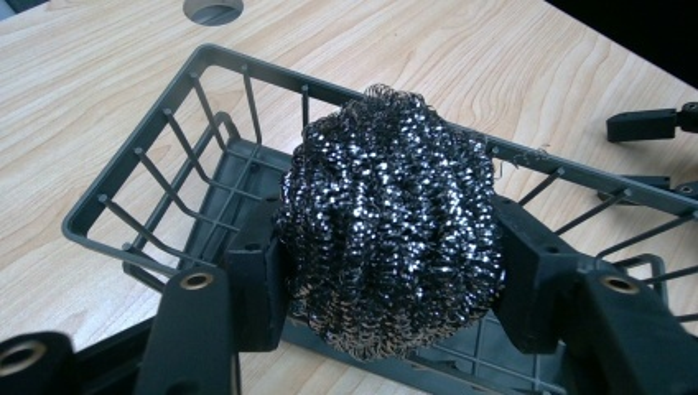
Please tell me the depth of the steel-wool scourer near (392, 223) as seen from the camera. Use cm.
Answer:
6.7
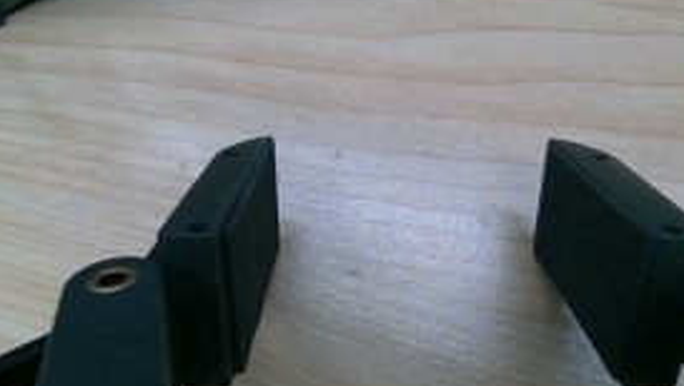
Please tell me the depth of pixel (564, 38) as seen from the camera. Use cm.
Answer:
12.9
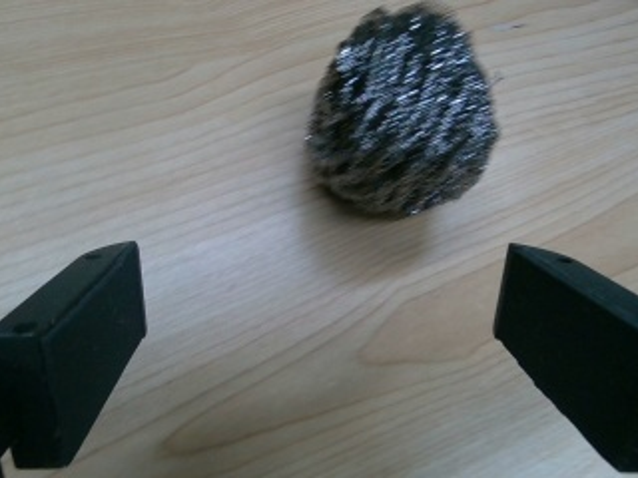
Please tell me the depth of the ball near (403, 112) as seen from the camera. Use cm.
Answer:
12.0
